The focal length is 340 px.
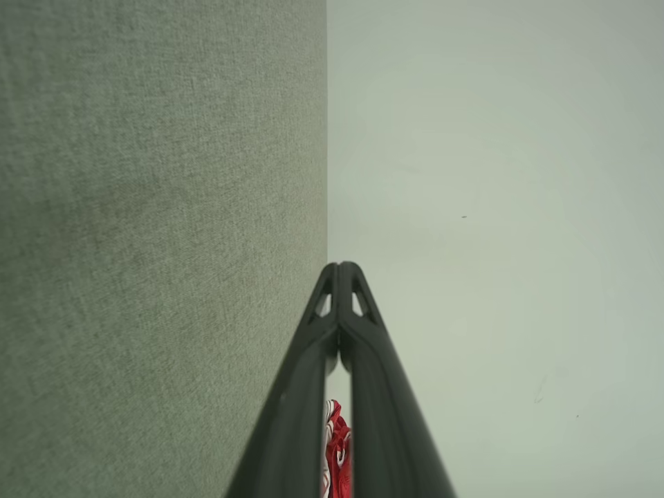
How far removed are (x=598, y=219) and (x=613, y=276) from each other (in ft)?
0.24

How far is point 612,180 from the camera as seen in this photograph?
0.36 metres

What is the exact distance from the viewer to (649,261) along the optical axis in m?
0.39

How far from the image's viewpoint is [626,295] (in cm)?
39.6

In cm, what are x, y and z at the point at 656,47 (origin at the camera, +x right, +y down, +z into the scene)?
(33.8, -21.0, 32.4)

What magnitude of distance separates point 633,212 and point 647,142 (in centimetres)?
7.8

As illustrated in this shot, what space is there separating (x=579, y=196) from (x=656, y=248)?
11.8cm

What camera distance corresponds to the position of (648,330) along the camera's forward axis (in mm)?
411

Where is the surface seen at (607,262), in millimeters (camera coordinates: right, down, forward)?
(322, 16, 385)

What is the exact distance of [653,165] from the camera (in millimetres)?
352

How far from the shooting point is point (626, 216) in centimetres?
36.7

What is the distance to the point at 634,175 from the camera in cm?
35.5

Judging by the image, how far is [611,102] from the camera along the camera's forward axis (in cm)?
33.9

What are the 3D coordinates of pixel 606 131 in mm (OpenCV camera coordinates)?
(294, -126, 347)

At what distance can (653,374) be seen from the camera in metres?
0.43

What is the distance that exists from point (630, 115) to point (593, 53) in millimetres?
77
